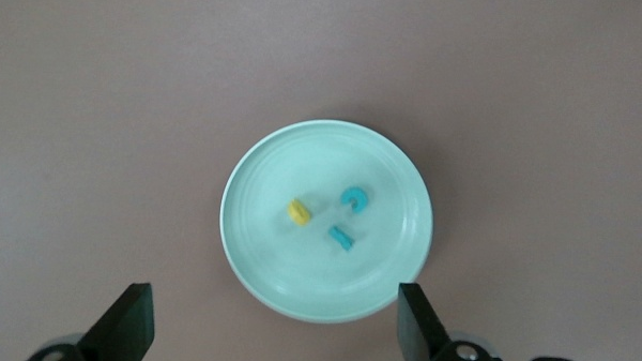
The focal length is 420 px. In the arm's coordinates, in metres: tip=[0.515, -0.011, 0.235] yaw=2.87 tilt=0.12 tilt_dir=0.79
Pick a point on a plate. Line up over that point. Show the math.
Plate: pixel (291, 265)
Spot straight below the gripper: (307, 152)
Offset right in the image ≈ -0.018 m
Offset up in the image ≈ -0.115 m
Image right, in the arm's axes = (cos(yaw), sin(yaw)) = (cos(2.87), sin(2.87)) = (-0.963, 0.268)
Image up, in the arm's axes = (-sin(yaw), cos(yaw)) = (-0.268, -0.963)
Move = offset right × image right + offset up × image up = -0.018 × (-0.963, 0.268) + (-0.115) × (-0.268, -0.963) = (0.048, 0.106) m
Goal = tip + move = (0.515, -0.011) + (0.048, 0.106) = (0.563, 0.095) m
Distance to move = √(0.048² + 0.106²) = 0.116 m
Lined up already (within 0.02 m)? 0.116 ≥ 0.02, so no
